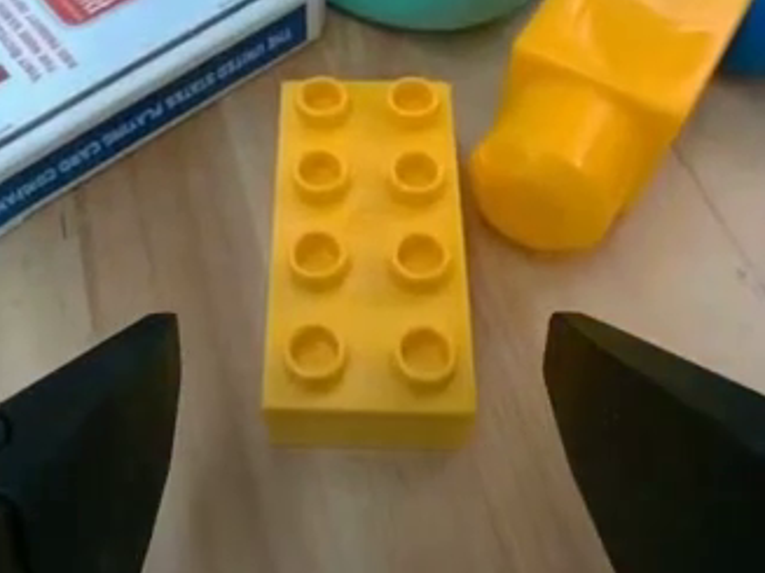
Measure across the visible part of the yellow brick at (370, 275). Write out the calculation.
Physical size: about 6.4 cm
Edges: (367, 444), (374, 82)
Size in the image = sqrt((374 - 367)^2 + (444 - 82)^2) = 362 px
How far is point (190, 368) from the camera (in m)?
0.134
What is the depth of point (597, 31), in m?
0.131
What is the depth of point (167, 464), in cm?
9.7
